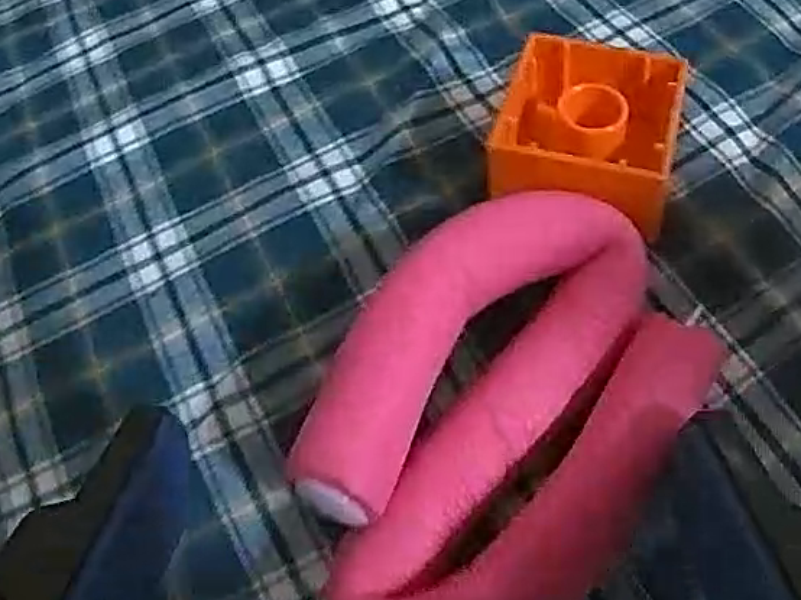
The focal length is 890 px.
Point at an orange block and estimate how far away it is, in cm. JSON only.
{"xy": [586, 116], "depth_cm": 16.3}
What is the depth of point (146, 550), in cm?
9.4
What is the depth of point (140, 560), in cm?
9.2
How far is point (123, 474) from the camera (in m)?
0.095
